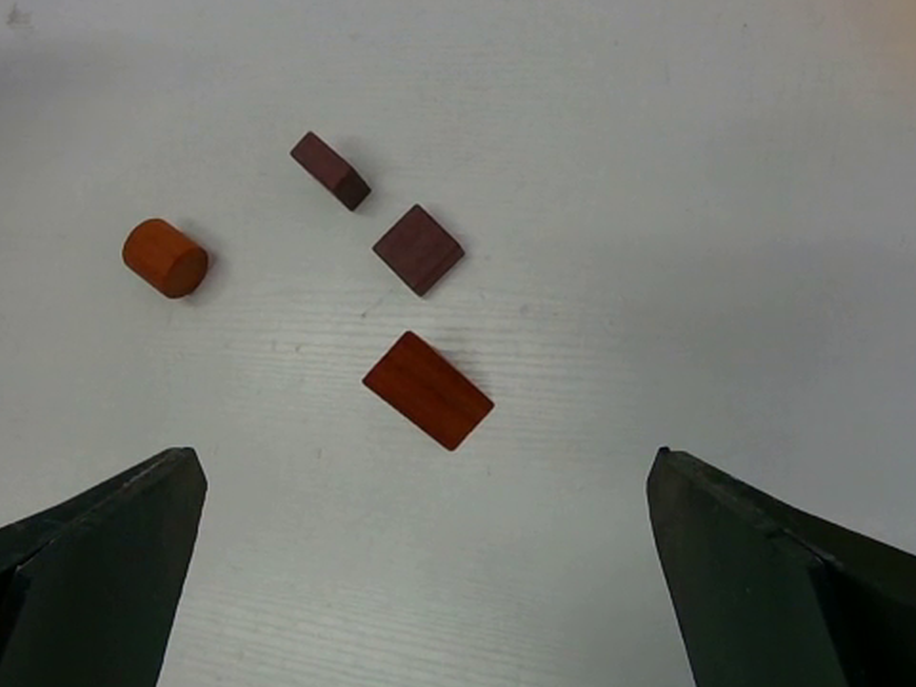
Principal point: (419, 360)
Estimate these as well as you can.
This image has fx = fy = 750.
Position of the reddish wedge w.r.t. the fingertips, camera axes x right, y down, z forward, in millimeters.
(3, -8, 170)

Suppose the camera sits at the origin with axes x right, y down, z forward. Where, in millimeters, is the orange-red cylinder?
(-119, -48, 348)

